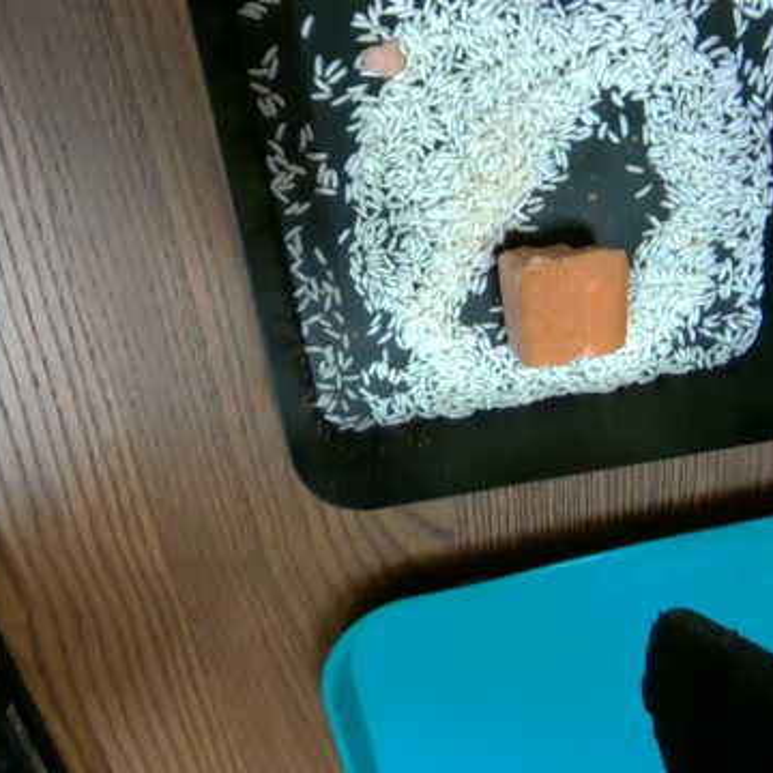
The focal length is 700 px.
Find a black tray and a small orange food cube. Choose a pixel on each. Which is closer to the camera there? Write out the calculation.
Black tray: at (752, 400), depth ≈ 26.3 cm
Small orange food cube: at (565, 286), depth ≈ 22.2 cm
Compare the depths: 22.2 < 26.3
Closer to the camera: small orange food cube
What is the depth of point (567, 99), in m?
0.220
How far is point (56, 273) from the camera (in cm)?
24.0
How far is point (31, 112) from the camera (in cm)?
21.9
